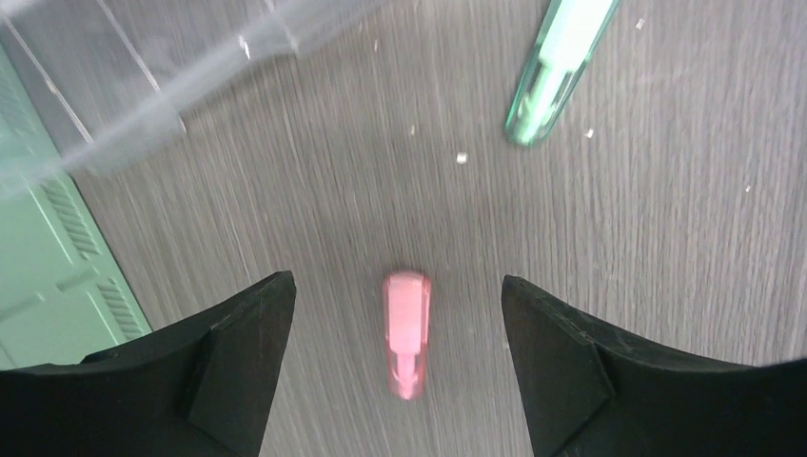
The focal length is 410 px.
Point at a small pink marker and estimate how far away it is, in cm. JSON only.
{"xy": [407, 286], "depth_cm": 23.0}
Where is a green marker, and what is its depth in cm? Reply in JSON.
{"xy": [576, 21], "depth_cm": 17.3}
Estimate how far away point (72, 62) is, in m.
0.236
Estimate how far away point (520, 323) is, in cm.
12.5
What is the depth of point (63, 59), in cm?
23.7
